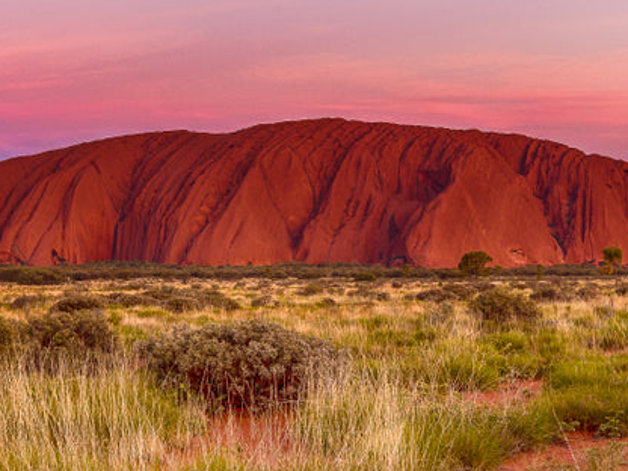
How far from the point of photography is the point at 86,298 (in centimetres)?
2067

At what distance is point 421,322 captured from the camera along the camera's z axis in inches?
692

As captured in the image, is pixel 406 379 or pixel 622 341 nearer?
pixel 406 379

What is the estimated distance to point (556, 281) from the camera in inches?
1962

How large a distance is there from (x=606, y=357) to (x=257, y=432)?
6660 mm

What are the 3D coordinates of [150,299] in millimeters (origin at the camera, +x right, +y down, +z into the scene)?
(-6085, 2398, 28152)

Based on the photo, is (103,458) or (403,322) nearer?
(103,458)

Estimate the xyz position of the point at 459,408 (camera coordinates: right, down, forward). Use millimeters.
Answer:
(1425, 1744, 7983)

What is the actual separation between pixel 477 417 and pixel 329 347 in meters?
2.86

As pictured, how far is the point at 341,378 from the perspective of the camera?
29.0 feet

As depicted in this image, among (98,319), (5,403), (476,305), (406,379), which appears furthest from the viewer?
(476,305)

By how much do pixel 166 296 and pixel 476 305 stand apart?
12940 millimetres

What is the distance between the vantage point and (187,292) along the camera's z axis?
34.6m

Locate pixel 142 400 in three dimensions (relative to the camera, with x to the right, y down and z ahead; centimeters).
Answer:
(-182, 176, 803)

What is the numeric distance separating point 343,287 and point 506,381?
33130mm

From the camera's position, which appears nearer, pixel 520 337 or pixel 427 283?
pixel 520 337

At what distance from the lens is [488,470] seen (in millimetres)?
6898

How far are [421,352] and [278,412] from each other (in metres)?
4.00

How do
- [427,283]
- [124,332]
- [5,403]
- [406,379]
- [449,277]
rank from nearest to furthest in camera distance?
[5,403] → [406,379] → [124,332] → [427,283] → [449,277]

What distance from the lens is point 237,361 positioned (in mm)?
9513

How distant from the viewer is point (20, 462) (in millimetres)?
4860

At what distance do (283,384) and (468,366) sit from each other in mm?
2901

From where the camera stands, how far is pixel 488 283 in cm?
4327
